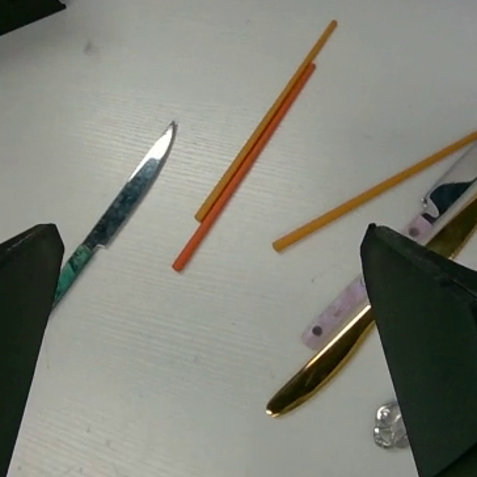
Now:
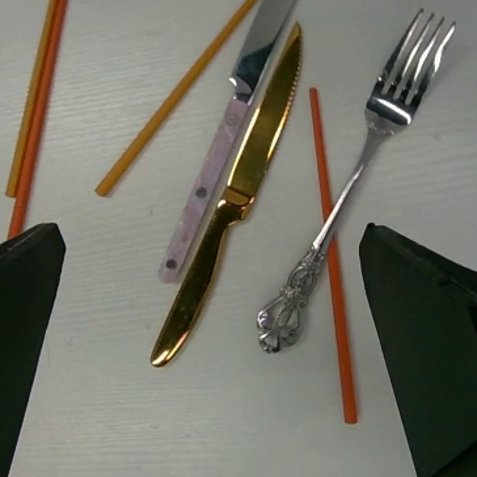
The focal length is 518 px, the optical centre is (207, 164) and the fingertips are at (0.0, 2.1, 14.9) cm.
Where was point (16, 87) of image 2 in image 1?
[235, 135]
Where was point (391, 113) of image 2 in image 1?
out of view
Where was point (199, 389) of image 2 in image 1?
[302, 451]
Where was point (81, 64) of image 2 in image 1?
[296, 139]
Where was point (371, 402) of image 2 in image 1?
out of view
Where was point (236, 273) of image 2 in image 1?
[370, 363]
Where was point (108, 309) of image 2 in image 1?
[243, 347]
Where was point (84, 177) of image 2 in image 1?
[264, 229]
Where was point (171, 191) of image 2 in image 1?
[336, 270]
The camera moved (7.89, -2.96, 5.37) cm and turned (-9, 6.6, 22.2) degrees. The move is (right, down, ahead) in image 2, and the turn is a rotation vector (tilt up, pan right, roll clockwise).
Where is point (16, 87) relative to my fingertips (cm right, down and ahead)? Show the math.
Same point in image 1: (235, 135)
Lens distortion: small
With the camera's turn undone = (235, 135) rotated by (9, -6.6, -22.2) degrees = (147, 57)
Disparity in x = 147 - 16 = 131 px
Pixels from centre = 147 - 207 = -60 px
Depth = (focal length · move right - pixels from centre · move ahead) / disparity = (518 · 7.89 - (-60) · 5.37) / 131 = (4087.02 - (-322.2)) / 131 = 4409.22 / 131 = 33.7 cm
Right of the camera = (x - centre x) · depth / focal length = (16 - 207) · 33.7 / 518 = -12.4 cm
Down from the camera = (y - centre y) · depth / focal length = (87 - 164) · 33.7 / 518 = -5.0 cm
From the fingertips = (right, down, depth) - fingertips = (-12.4, -5.0, 33.7) - (0.0, 2.1, 14.9) = (-12.4, -7.1, 18.8) cm
Between the fingers? no
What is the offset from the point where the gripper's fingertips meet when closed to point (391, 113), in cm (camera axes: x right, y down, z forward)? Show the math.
Same point in image 1: out of view, so can't triangulate
Depth by eye ≈ 28.2 cm
Right of the camera = (x - centre x) · depth / focal length = (391 - 207) · 28.2 / 518 = 10.0 cm
Down from the camera = (y - centre y) · depth / focal length = (113 - 164) · 28.2 / 518 = -2.8 cm
From the fingertips = (right, down, depth) - fingertips = (10.0, -2.8, 28.2) - (0.0, 2.1, 14.9) = (10.0, -4.9, 13.3) cm
Between the fingers? no
